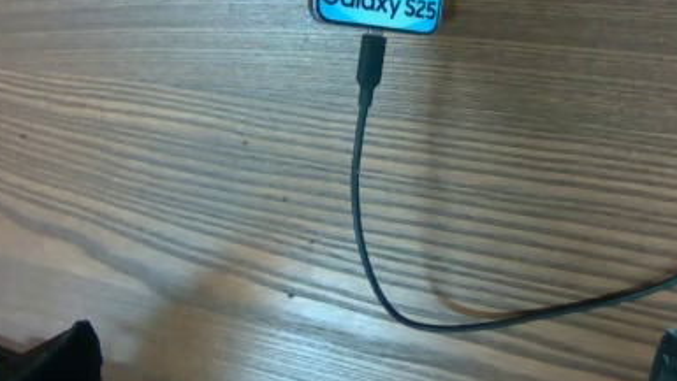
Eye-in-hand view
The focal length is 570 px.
Q1. Find the depth of the charger located at (371, 64).
A1. 29.2 centimeters.

Q2. What's the distance to the surface at (440, 123) from the camera position?
A2. 30.0 centimeters.

Q3. I want the depth gap: how far behind the surface at (385, 43) is the surface at (292, 136)?
A3. 5.0 centimeters.

Q4. Can you tell how far the table located at (83, 153) is from the camera?
A4. 42.0 centimeters.

Q5. Which one is less deep in the scene, the surface at (340, 172) or the surface at (43, 334)?
A5. The surface at (340, 172).

